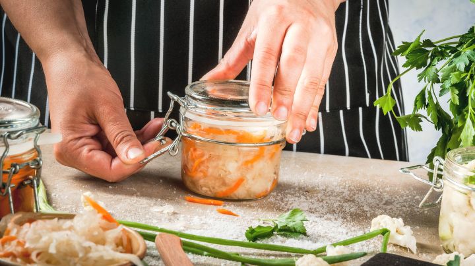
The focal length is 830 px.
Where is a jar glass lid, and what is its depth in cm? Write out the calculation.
Pixel: (220, 93)
Edge pixels: (185, 91), (247, 95)
Size in pixels = √((247 - 185)² + (95 - 91)²) = 62 px
Actual size ≈ 5.5 cm
Distance from the camera = focal length × actual size / size in pixels = 830 × 5.5 / 62 = 73.6 cm
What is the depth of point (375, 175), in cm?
83.8
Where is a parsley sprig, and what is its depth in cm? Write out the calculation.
Pixel: (280, 226)
Edge pixels: (245, 235), (307, 220)
Size in pixels = √((307 - 245)² + (235 - 220)²) = 64 px
Actual size ≈ 5.2 cm
Distance from the camera = focal length × actual size / size in pixels = 830 × 5.2 / 64 = 67.4 cm
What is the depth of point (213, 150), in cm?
72.1
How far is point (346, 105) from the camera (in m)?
0.918
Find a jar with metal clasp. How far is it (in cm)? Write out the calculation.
Pixel: (224, 141)
Edge pixels: (169, 92), (268, 193)
Size in pixels = √((268 - 169)² + (193 - 92)²) = 141 px
Actual size ≈ 12.3 cm
Distance from the camera = focal length × actual size / size in pixels = 830 × 12.3 / 141 = 72.4 cm
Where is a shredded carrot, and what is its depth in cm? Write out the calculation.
Pixel: (204, 200)
Edge pixels: (185, 199), (223, 203)
Size in pixels = √((223 - 185)² + (203 - 199)²) = 38 px
Actual size ≈ 3.4 cm
Distance from the camera = focal length × actual size / size in pixels = 830 × 3.4 / 38 = 74.3 cm
